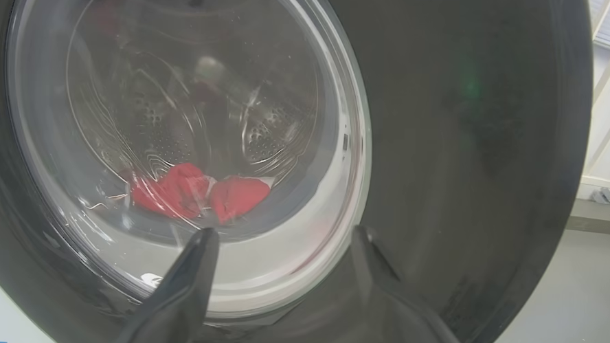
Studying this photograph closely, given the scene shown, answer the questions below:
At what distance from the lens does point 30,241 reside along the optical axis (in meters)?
0.308

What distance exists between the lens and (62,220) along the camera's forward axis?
0.332m

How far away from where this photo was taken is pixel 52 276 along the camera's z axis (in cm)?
31.8

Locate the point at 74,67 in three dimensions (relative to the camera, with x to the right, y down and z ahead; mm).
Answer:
(-222, -101, 307)

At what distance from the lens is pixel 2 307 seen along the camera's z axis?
360 millimetres

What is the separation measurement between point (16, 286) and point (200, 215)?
20.0 cm

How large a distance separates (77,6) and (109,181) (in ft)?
0.603

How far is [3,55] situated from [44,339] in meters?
0.351

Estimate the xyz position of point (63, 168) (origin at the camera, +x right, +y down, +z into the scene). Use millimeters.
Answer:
(-253, -4, 332)

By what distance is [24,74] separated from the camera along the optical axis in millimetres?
281

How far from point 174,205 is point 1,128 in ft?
0.620

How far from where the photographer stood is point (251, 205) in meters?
0.416

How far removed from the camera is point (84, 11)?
0.935 feet

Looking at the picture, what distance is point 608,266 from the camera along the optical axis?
1230mm

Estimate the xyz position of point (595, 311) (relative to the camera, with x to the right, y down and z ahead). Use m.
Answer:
(0.845, 0.405, 0.973)

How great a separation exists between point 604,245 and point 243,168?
163.9cm

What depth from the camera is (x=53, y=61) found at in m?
0.292

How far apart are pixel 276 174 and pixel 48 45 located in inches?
10.26
